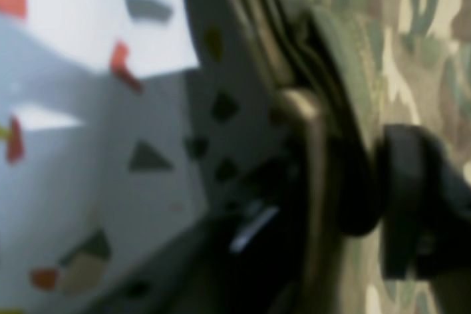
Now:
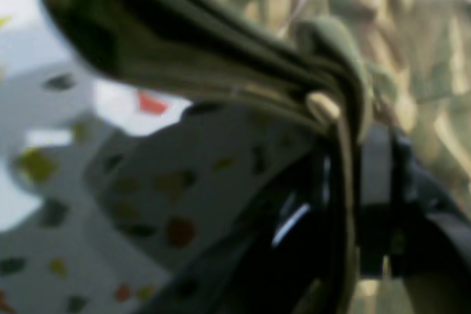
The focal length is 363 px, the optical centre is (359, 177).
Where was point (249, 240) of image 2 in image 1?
on the gripper
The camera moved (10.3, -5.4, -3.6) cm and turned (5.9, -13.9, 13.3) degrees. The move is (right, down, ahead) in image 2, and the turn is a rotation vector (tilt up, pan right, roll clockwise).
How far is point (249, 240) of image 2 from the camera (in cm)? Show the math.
Match in image 1: it moves with the camera, so can't triangulate
Depth ~ 7.6 cm
